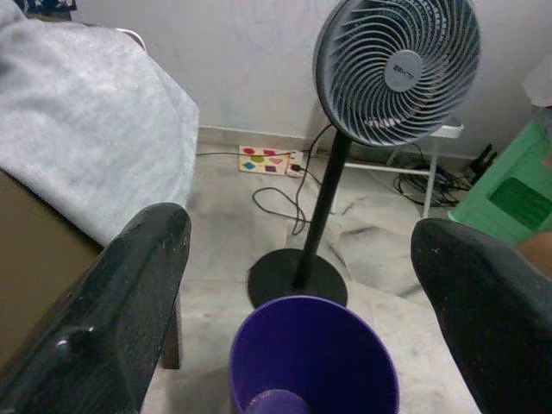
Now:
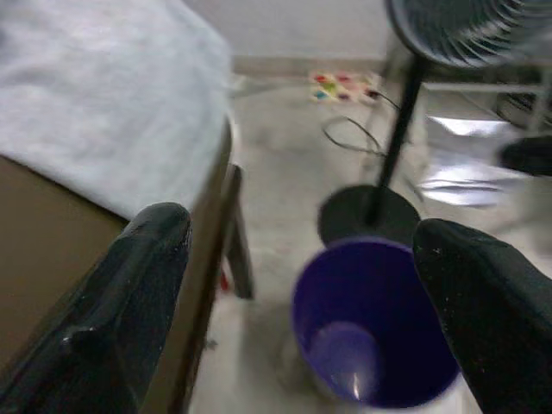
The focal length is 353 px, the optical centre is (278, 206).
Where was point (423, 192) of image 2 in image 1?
[344, 257]
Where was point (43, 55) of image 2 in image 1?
[51, 88]
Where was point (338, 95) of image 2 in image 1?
[265, 167]
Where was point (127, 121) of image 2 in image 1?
[117, 155]
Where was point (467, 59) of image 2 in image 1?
[382, 140]
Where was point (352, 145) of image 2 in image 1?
[279, 212]
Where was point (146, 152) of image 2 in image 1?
[131, 186]
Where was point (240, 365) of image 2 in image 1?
out of view
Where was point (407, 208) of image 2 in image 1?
[331, 271]
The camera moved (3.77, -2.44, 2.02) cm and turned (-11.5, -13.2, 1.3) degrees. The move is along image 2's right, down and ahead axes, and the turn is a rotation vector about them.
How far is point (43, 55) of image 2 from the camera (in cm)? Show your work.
Same point in image 1: (51, 88)
Lens distortion: small
Corrected for the turn = (51, 88) rotated by (11.5, 13.2, -1.3) degrees = (136, 26)
Parallax in x = 136 - 43 = 93 px
Pixels from centre = 136 - 278 = -142 px
Depth = (focal length * move right - pixels from centre * move ahead) / parallax = (353 * 3.77 - (-142) * 2.02) / 93 = (1330.81 - (-286.84)) / 93 = 1617.65 / 93 = 17.4 cm
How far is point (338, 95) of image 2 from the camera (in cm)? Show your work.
Same point in image 1: (265, 167)
Lens distortion: small
Corrected for the turn = (265, 167) rotated by (11.5, 13.2, -1.3) degrees = (347, 90)
Parallax in x = 347 - 338 = 9 px, too small to triangulate
Estimated depth ~ 134.6 cm
